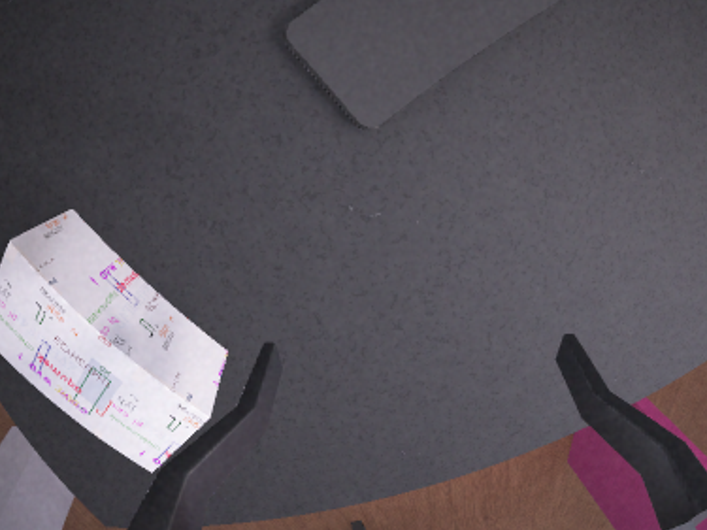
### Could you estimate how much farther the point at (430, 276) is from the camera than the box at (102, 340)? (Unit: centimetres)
7.8 centimetres, approximately.

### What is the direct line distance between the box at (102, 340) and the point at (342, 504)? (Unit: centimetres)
roughly 26.6 centimetres

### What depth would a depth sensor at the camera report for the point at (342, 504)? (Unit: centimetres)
About 30.7 centimetres from the camera.

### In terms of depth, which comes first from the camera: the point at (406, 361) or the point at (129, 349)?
The point at (129, 349) is closer.

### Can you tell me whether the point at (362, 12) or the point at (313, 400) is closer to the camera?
The point at (362, 12) is nearer the lens.

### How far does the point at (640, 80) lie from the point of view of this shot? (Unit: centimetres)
Close to 19.4 centimetres.

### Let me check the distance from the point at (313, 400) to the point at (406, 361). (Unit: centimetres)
roughly 7.2 centimetres

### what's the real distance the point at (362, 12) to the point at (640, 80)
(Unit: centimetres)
About 20.3 centimetres.

